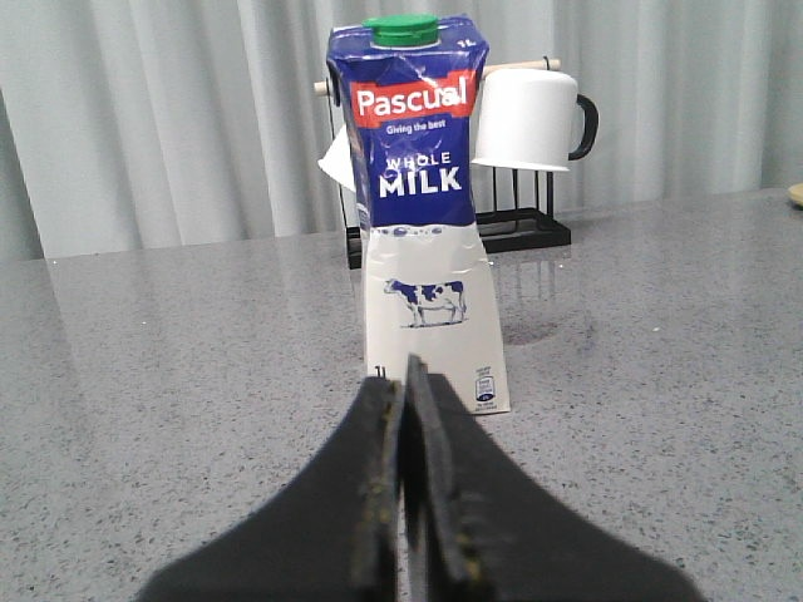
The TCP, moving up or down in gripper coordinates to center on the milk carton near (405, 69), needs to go 2.4 in up.
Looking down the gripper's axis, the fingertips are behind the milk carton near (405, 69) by 7.3 in.
